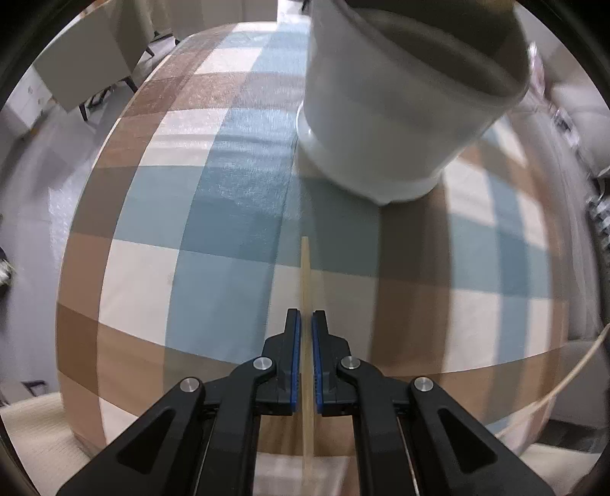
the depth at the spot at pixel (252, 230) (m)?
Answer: 0.143 metres
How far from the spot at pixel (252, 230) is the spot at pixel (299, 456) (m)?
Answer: 0.153 metres
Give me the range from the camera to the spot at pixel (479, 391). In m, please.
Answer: 0.135 metres
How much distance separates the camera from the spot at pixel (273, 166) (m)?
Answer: 0.154 metres
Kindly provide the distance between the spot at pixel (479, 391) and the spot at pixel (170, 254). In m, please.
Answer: 0.262 metres
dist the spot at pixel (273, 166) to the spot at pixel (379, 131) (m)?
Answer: 0.081 metres
